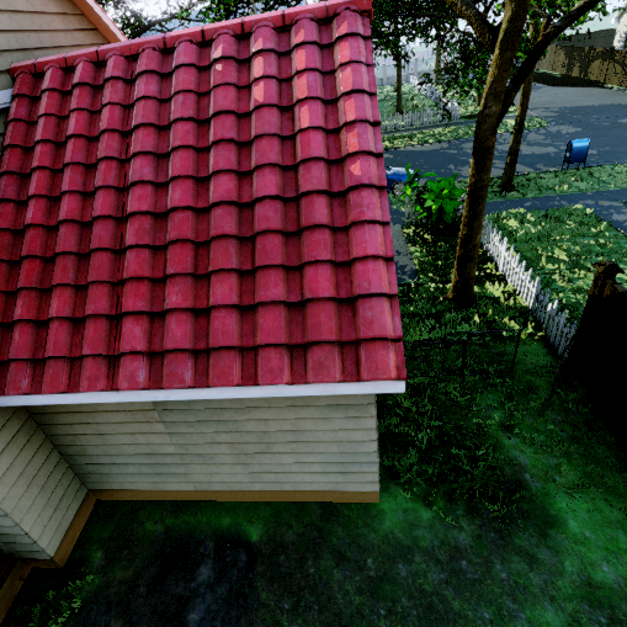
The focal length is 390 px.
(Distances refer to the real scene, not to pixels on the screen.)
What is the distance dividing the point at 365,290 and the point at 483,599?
4.38 m

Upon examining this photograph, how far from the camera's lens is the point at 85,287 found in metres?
4.74

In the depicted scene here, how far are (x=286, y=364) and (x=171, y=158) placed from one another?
300 cm

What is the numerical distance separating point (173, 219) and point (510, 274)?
9.01 metres

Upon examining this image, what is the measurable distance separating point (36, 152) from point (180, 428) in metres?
4.36

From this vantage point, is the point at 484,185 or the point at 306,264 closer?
the point at 306,264

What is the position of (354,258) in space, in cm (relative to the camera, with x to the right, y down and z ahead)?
(43, -62, 435)

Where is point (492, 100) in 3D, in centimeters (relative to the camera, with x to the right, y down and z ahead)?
(325, -393, 729)

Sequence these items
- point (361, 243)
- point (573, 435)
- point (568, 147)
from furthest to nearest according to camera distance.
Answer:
point (568, 147) > point (573, 435) > point (361, 243)

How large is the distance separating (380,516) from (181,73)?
7086mm

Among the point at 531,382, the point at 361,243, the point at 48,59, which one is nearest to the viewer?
the point at 361,243

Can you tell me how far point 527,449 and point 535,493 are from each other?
2.65ft

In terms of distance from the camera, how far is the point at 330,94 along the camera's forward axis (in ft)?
15.7

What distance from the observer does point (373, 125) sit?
4.68 meters

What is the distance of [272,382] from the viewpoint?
165 inches

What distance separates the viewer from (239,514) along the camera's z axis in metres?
6.60

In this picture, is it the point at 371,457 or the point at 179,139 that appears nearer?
the point at 179,139

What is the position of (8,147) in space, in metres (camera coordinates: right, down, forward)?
(-4.33, -2.36, 5.16)

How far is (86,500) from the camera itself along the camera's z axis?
22.3ft

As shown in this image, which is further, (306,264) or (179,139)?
(179,139)

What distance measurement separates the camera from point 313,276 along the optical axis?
14.3ft

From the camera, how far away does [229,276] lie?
4471mm

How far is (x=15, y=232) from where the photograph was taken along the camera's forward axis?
16.4ft
